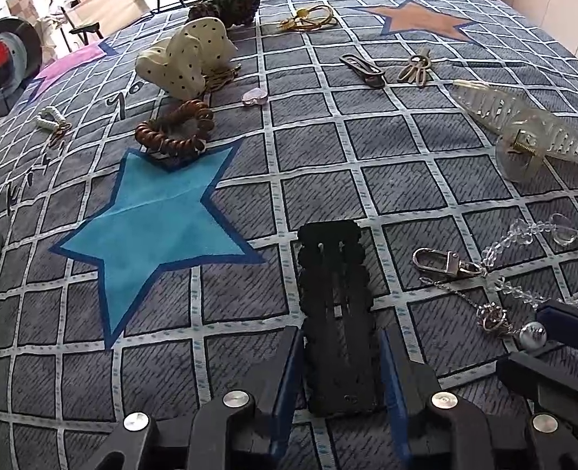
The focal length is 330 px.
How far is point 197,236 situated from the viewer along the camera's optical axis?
6.35 inches

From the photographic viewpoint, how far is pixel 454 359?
0.11 meters

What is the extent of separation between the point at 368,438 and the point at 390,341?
39 millimetres

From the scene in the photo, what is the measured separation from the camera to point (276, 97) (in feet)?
0.72

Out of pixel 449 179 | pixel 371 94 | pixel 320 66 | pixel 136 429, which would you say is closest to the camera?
pixel 136 429

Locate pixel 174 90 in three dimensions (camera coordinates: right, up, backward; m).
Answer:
(-0.088, 0.106, -0.223)

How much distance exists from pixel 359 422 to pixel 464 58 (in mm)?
291

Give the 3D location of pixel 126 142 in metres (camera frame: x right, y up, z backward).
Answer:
(-0.120, 0.068, -0.218)

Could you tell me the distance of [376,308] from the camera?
0.13 metres

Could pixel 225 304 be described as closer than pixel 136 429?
No

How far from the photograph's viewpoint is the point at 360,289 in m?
0.13

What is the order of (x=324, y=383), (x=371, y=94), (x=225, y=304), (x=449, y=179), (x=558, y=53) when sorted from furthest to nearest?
(x=558, y=53) → (x=371, y=94) → (x=449, y=179) → (x=225, y=304) → (x=324, y=383)

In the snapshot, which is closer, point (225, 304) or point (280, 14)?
point (225, 304)

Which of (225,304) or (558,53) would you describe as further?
(558,53)

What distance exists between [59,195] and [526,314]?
0.29 meters

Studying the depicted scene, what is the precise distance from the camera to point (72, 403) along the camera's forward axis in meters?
0.12

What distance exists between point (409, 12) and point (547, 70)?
6.67 inches

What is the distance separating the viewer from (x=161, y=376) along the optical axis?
12.5 cm

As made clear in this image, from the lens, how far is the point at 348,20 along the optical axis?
295mm

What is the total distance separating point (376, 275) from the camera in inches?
5.45

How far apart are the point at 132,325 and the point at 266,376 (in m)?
0.08

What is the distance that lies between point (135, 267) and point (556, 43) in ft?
1.64

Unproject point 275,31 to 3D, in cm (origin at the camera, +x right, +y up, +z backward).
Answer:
(-2.1, 20.4, -29.2)
